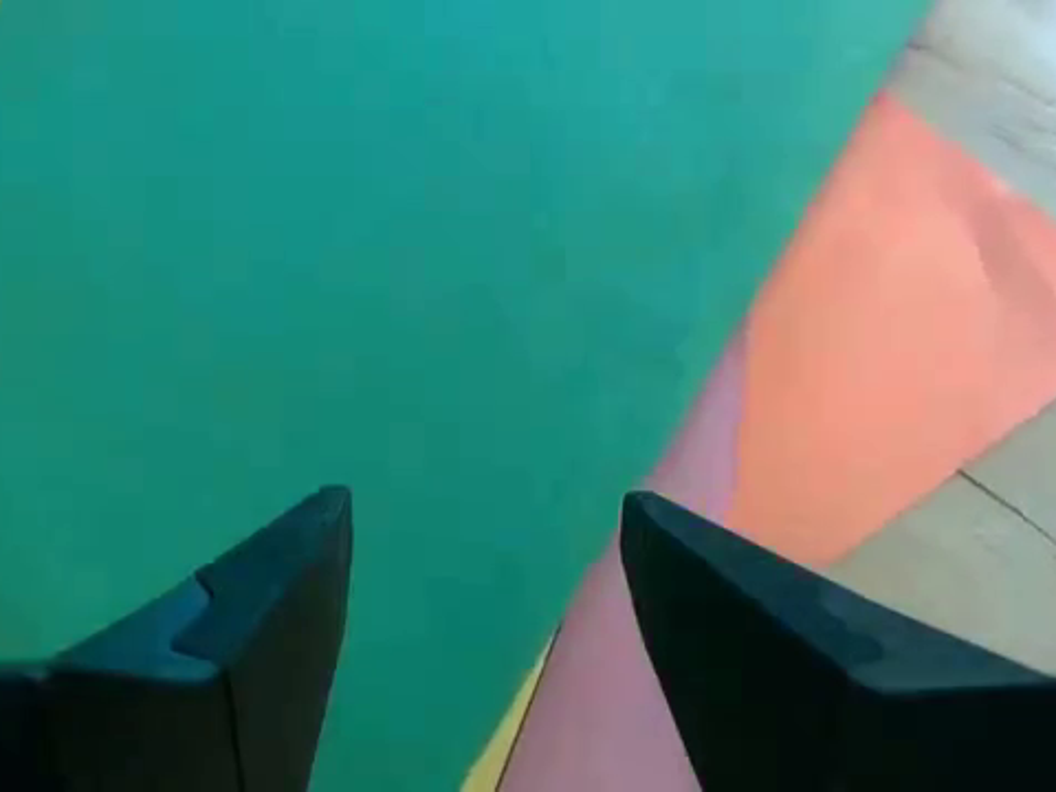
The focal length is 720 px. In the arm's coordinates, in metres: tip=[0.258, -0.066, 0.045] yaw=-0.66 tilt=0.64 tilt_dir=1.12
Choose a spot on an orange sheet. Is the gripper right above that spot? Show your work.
Orange sheet: pixel (940, 311)
Going straight down, the gripper lands at: (509, 544)
Gap right in the picture ~ 0.099 m
Gap up in the picture ~ 0.052 m
Picture right, in the arm's axes = (cos(yaw), sin(yaw)) = (cos(-0.66), sin(-0.66)) = (0.790, -0.613)
Picture up, in the arm's axes = (-sin(yaw), cos(yaw)) = (0.613, 0.790)
Move = gap right * picture right + gap up * picture up = 0.099 * (0.790, -0.613) + 0.052 * (0.613, 0.790) = (0.110, -0.020) m
New position = tip + move = (0.258, -0.066) + (0.110, -0.020) = (0.368, -0.086) m
Distance to move = sqrt(0.110**2 + (-0.020)**2) = 0.112 m
Lined up (within 0.02 m)? 0.112 >= 0.02, so no
